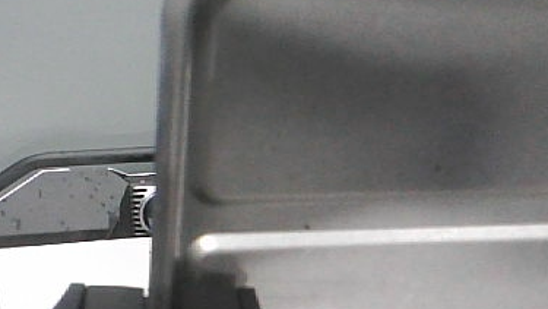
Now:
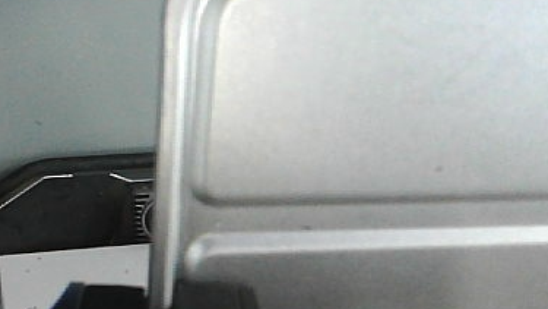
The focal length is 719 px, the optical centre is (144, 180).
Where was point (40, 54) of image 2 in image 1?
[35, 50]
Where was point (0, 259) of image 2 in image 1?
out of view
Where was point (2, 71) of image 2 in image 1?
out of view
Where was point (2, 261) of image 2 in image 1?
out of view
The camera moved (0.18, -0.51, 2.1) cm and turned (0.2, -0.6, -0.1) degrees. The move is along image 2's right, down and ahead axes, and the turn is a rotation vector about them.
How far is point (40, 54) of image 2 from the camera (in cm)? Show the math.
Match in image 1: (35, 50)
Lens distortion: small
Without the rotation = (35, 50) rotated by (-0.2, 0.6, 0.1) degrees = (43, 53)
Disparity in x = 43 - 40 = 3 px, too small to triangulate
Depth by eye ≈ 89.3 cm
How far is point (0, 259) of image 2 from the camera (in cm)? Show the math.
Match in image 1: out of view, so can't triangulate
Depth by eye ≈ 95.9 cm
